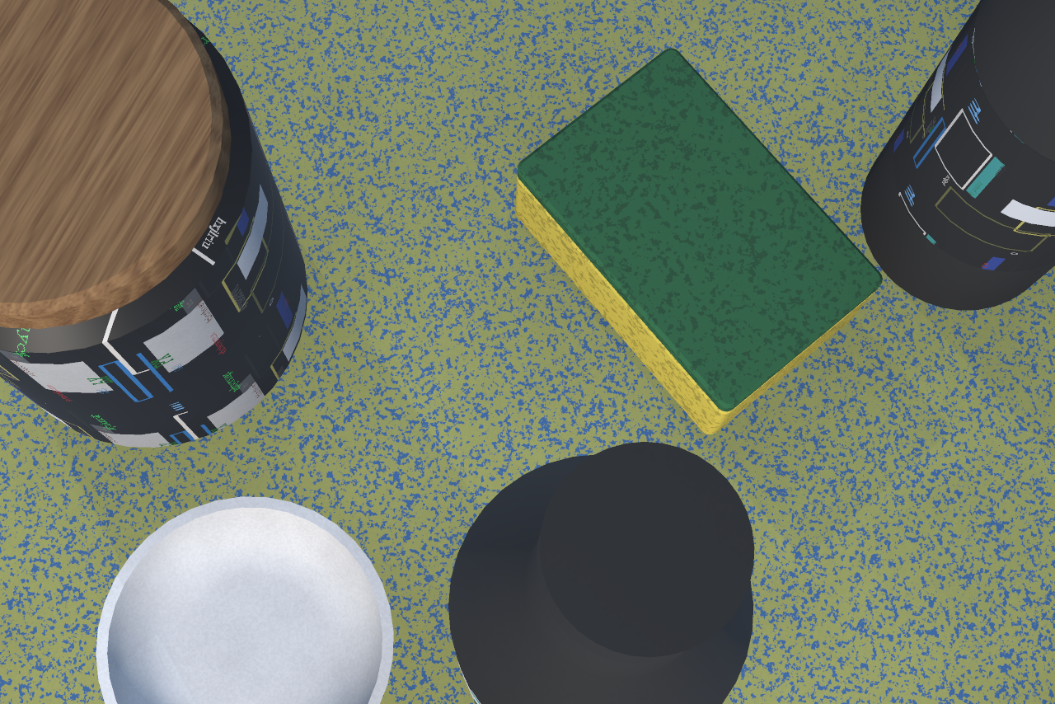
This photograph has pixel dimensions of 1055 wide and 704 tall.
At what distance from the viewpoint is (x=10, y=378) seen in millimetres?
382

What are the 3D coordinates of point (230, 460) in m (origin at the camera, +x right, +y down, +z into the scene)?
(-0.085, 0.031, 0.455)

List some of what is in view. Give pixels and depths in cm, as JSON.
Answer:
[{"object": "bottle", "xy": [607, 584], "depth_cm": 21.9}]

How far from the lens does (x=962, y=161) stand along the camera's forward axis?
0.390m

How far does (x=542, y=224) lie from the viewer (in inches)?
17.84

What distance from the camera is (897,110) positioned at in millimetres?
486

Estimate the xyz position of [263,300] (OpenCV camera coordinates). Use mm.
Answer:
(-66, -13, 398)

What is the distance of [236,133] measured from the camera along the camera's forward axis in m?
0.351

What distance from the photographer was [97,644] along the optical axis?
42.4 centimetres

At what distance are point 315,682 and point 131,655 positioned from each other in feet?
0.165

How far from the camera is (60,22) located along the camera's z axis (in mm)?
338

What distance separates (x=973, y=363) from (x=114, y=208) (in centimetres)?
26.0

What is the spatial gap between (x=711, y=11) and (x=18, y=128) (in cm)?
23.7

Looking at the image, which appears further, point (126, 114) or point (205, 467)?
point (205, 467)

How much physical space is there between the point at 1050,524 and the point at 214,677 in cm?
24.1

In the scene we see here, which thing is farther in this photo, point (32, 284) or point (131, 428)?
point (131, 428)

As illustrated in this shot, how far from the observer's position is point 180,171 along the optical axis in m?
0.331

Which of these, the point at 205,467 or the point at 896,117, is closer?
the point at 205,467
